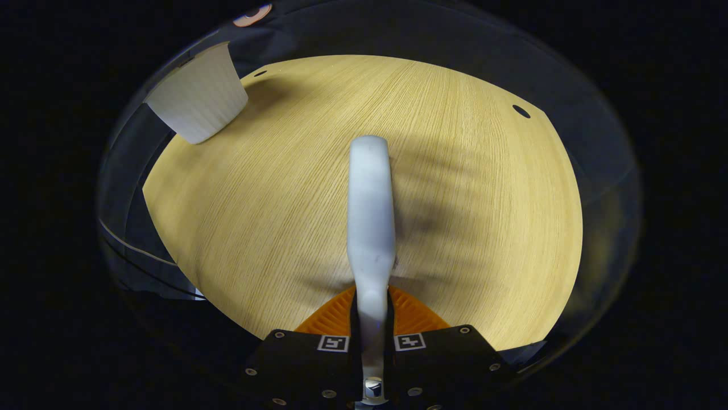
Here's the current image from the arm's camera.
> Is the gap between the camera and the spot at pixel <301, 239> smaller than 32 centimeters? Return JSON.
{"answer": true}
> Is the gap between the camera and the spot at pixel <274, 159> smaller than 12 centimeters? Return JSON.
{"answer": false}
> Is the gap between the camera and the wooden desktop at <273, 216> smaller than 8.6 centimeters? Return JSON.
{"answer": false}
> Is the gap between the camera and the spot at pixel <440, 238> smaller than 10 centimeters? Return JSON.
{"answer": false}
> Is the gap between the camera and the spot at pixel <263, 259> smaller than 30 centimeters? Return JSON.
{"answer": true}
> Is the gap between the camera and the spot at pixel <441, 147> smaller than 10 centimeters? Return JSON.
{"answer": false}
